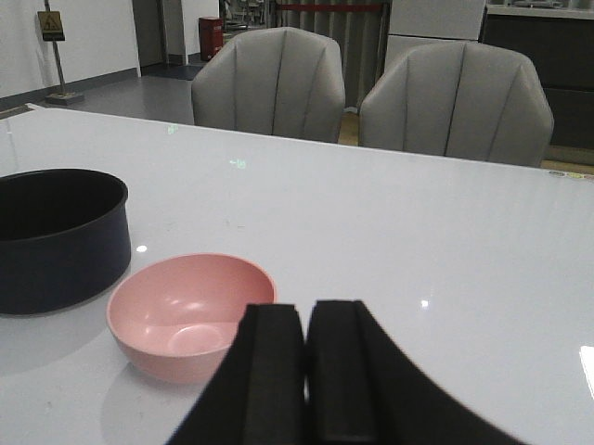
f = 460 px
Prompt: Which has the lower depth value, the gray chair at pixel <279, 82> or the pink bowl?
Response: pink bowl

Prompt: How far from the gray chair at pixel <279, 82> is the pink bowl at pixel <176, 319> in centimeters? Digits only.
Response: 111.8

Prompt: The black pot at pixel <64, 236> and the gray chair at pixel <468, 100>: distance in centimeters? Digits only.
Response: 109.7

